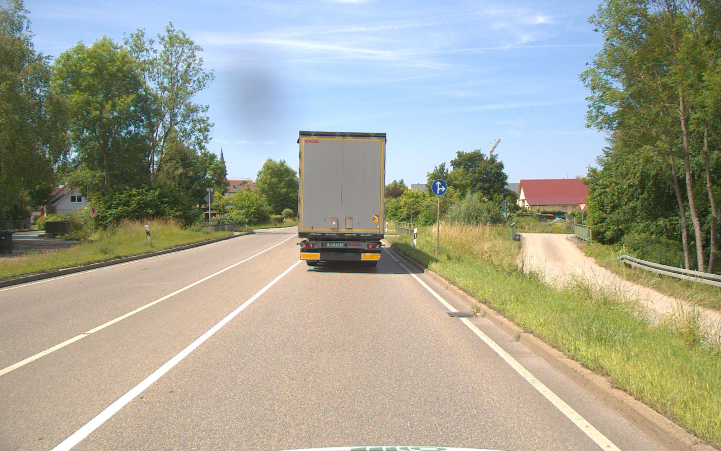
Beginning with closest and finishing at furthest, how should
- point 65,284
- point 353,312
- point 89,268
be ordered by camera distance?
point 353,312 < point 65,284 < point 89,268

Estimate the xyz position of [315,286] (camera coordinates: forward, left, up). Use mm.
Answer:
(14118, 1191, -1433)

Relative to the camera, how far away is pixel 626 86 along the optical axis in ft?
85.3

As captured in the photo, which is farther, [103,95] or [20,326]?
[103,95]

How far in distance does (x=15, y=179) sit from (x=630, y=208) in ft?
104

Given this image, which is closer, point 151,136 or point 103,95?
point 103,95

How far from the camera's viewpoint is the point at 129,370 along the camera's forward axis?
6.13 m

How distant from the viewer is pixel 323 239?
65.1 feet

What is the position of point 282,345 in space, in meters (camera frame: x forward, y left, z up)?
(7.45, 1.03, -1.44)

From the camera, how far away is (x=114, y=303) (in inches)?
427

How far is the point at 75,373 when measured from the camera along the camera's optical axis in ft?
19.7

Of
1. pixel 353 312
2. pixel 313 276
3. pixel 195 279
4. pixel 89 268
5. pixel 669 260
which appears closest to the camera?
pixel 353 312

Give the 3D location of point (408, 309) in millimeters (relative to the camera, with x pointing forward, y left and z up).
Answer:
(10687, -743, -1462)

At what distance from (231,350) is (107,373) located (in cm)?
150

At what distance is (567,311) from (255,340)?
14.5ft

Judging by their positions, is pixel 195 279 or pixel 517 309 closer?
pixel 517 309

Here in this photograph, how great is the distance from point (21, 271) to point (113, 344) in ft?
29.8

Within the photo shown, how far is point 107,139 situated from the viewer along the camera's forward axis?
139 feet

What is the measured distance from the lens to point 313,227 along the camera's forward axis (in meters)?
17.3

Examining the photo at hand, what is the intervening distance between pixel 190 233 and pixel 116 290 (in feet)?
82.8

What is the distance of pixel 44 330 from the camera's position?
8.36 meters

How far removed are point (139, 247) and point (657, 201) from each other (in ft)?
84.9

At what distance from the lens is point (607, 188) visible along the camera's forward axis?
3318cm
